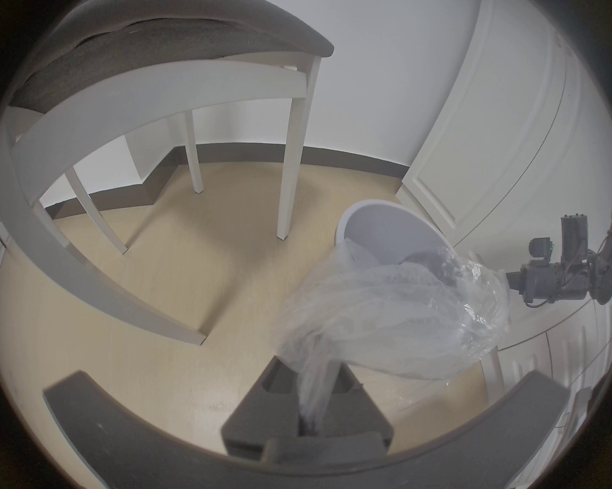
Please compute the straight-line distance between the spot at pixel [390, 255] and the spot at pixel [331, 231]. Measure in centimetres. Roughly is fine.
24 centimetres
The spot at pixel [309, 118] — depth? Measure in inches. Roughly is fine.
24 inches
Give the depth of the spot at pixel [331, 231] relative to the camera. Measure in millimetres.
528 millimetres
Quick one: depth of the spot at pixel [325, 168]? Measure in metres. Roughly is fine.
0.80 metres
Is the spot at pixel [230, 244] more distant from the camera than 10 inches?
yes
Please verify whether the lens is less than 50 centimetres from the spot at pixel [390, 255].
yes
